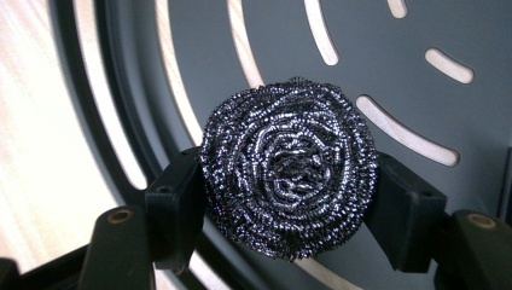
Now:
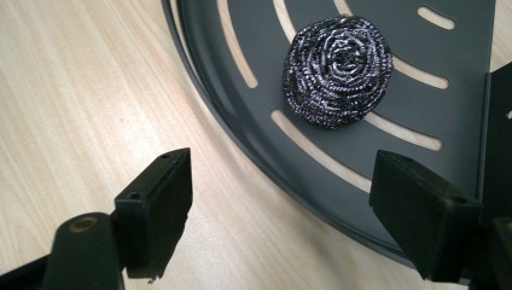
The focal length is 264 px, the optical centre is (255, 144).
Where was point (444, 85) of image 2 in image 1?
[453, 160]
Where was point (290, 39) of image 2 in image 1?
[252, 89]
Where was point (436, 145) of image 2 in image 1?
hidden
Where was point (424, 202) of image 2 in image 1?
on the gripper
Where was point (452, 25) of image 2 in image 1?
[469, 77]
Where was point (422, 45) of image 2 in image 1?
[427, 104]
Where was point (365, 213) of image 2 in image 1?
out of view
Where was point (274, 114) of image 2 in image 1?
hidden
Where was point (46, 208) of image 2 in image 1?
out of view
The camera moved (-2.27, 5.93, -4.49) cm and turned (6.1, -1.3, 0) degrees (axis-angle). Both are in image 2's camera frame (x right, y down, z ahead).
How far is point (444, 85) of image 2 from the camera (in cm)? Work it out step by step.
In image 1: (453, 160)
Lens distortion: small
Without the rotation = (453, 160) rotated by (-6.1, 1.3, 0) degrees = (465, 189)
Shift in y = 189 - 85 = 104 px
Pixels from centre = 189 - 144 = 45 px
Depth = (focal length × move down - pixels from centre × move ahead) / shift = (264 × 5.93 - 45 × (-4.49)) / 104 = (1565.52 - (-202.05)) / 104 = 1767.57 / 104 = 17.0 cm
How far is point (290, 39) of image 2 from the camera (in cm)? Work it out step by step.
In image 1: (252, 89)
Lens distortion: small
Without the rotation = (252, 89) rotated by (-6.1, 1.3, 0) degrees = (258, 118)
Shift in y = 118 - 39 = 79 px
Pixels from centre = 118 - 144 = -26 px
Depth = (focal length × move down - pixels from centre × move ahead) / shift = (264 × 5.93 - (-26) × (-4.49)) / 79 = (1565.52 - 116.74) / 79 = 1448.78 / 79 = 18.3 cm
